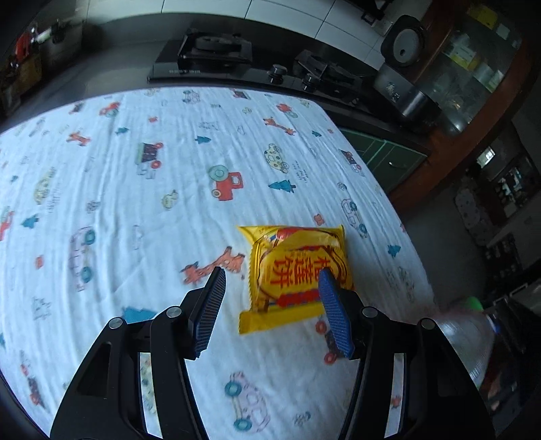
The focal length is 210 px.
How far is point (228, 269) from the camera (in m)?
0.16
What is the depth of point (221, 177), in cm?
20.3
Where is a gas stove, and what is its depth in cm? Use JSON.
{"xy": [216, 51], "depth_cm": 42.1}
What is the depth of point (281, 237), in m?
0.14
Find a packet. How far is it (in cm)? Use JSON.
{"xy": [298, 274], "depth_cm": 13.4}
